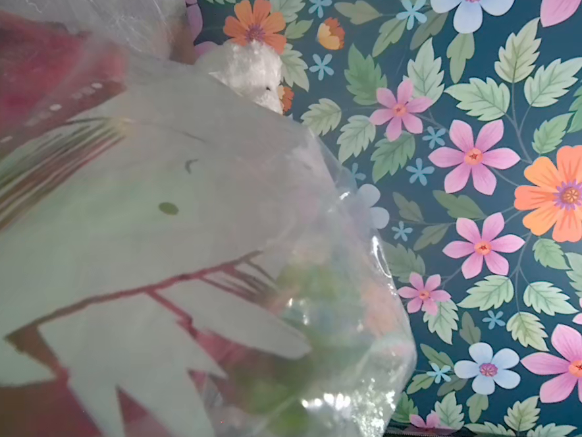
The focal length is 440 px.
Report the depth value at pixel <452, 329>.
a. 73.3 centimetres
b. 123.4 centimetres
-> a
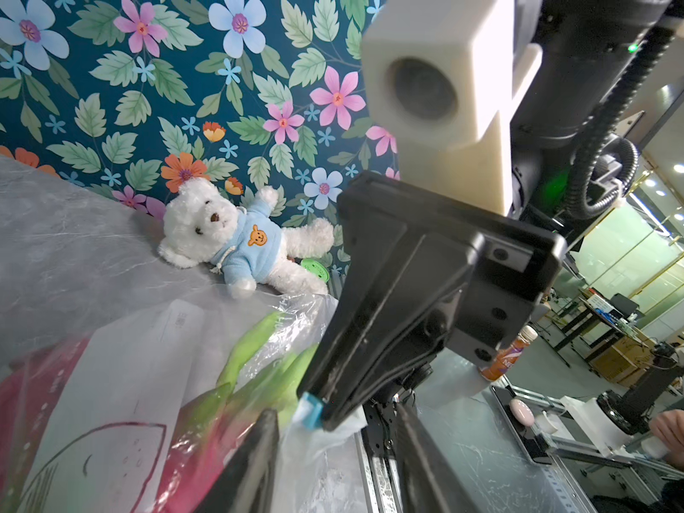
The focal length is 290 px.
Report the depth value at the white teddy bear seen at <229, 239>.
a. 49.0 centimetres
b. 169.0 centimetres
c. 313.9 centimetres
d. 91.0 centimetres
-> a
